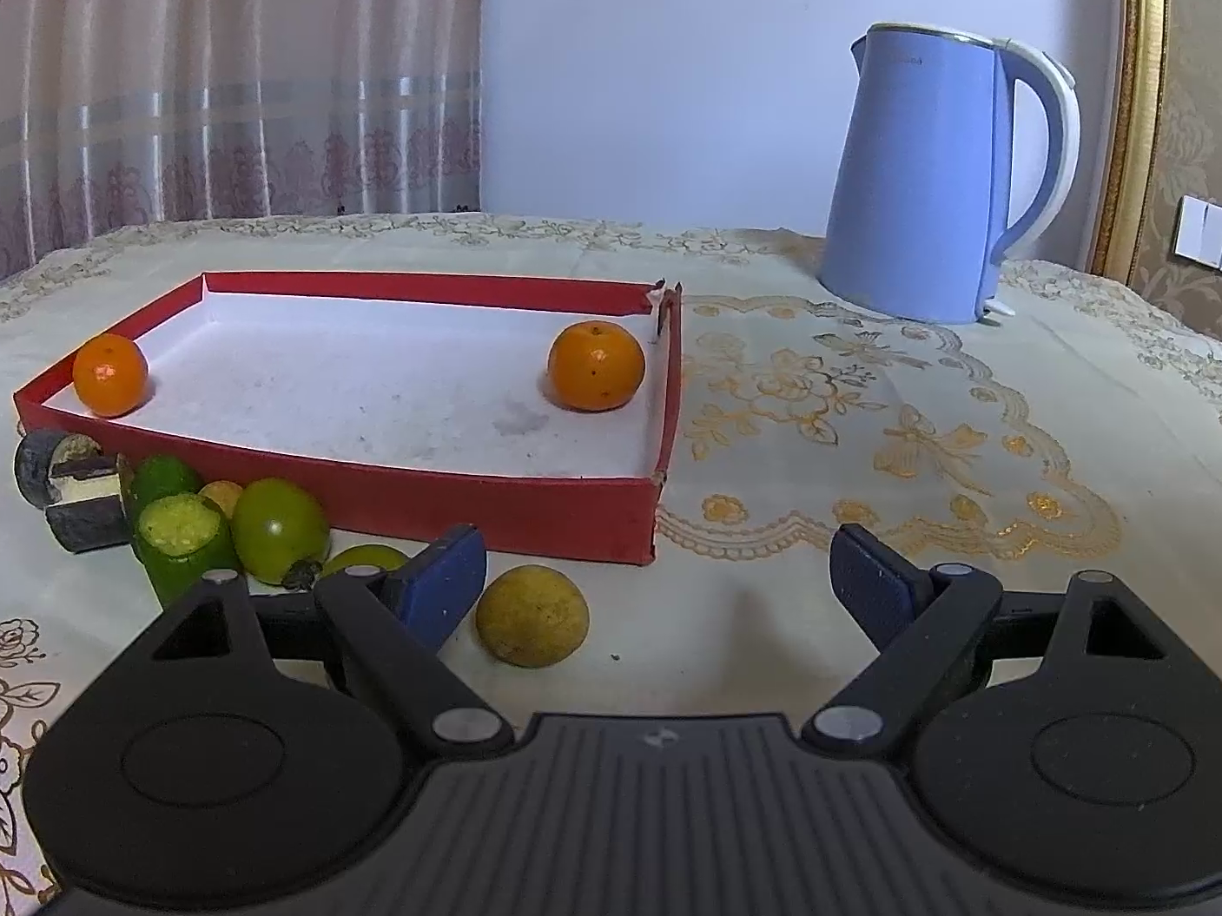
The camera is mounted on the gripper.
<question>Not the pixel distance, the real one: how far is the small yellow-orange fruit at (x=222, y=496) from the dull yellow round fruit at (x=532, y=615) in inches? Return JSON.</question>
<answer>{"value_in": 4.8}</answer>
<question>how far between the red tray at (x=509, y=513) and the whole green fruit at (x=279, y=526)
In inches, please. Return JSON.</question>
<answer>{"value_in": 3.0}</answer>
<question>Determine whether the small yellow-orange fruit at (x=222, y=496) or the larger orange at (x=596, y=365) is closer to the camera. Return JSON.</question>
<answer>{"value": "small yellow-orange fruit"}</answer>
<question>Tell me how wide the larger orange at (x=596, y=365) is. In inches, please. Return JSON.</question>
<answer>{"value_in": 1.8}</answer>
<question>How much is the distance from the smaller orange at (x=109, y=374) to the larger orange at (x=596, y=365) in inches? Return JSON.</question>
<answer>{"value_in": 10.0}</answer>
